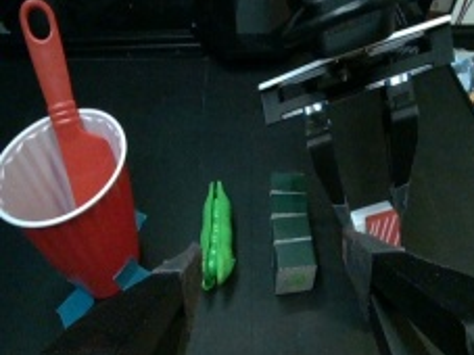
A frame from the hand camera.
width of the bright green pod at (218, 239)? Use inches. 1.3in
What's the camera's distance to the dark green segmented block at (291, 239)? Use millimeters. 312mm
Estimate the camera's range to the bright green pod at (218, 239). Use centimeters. 32.1cm
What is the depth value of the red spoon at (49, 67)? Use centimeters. 26.5cm
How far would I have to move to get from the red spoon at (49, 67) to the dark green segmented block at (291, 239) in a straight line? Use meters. 0.234m
